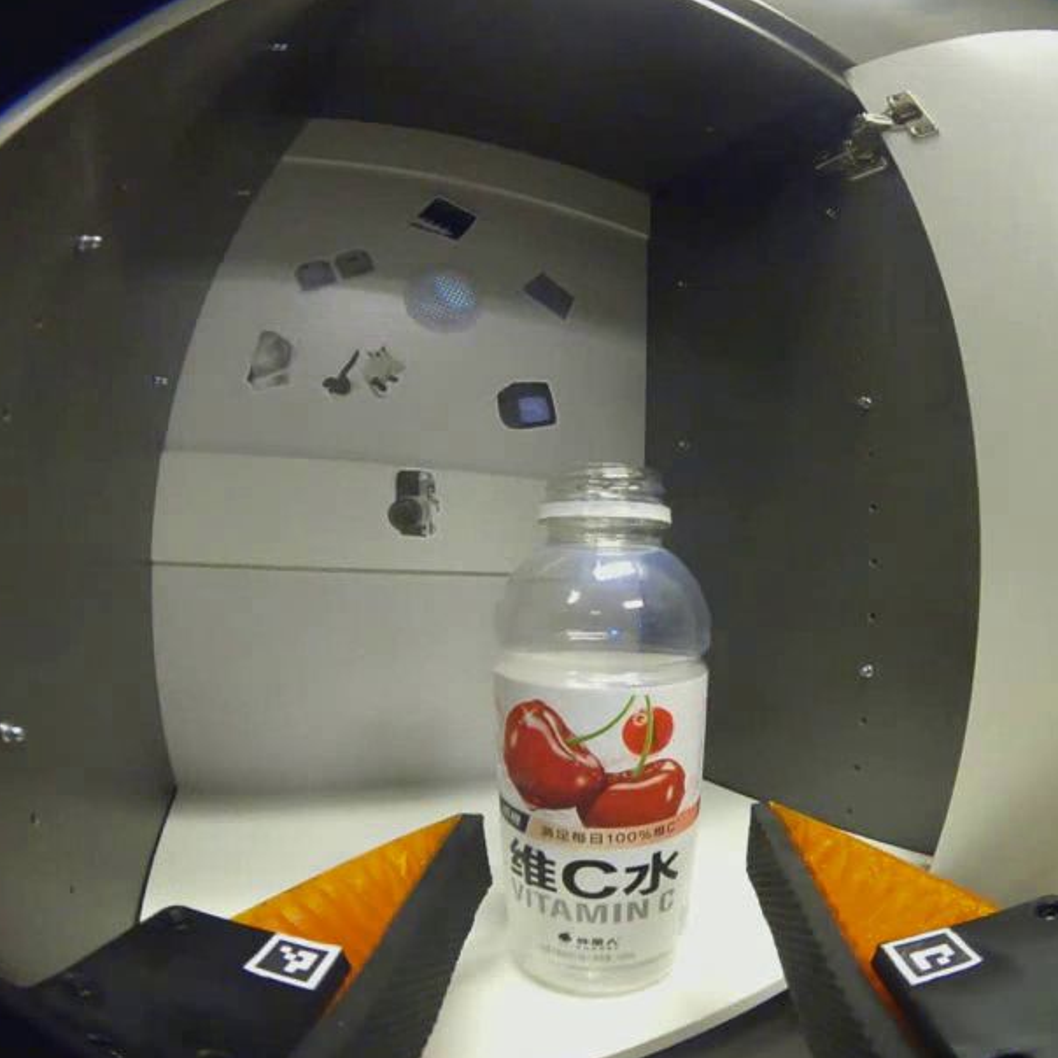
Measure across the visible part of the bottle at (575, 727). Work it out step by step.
Actual size ≈ 5.8 cm
Endpoints: (500, 725), (703, 731)
Apparent size = √((703 - 500)² + (731 - 725)²) = 203 px
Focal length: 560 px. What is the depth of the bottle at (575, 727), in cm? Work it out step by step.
Depth = focal length × actual size / apparent size = 560 × 5.8 / 203 = 16.0 cm
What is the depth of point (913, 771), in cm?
25.6
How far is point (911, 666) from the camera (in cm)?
26.6
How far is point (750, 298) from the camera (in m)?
0.369
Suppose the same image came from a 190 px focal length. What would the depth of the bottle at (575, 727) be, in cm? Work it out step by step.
Depth = focal length × actual size / apparent size = 190 × 5.8 / 203 = 5.4 cm
